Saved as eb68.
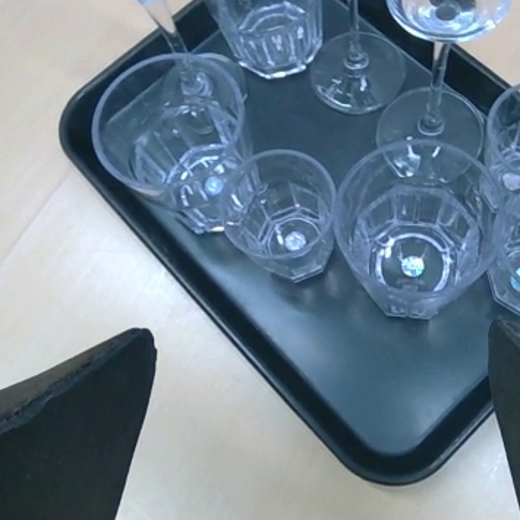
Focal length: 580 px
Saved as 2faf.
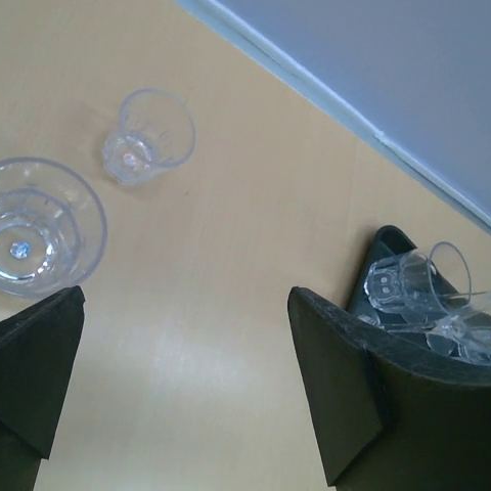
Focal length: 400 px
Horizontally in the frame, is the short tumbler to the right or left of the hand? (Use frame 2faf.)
Left
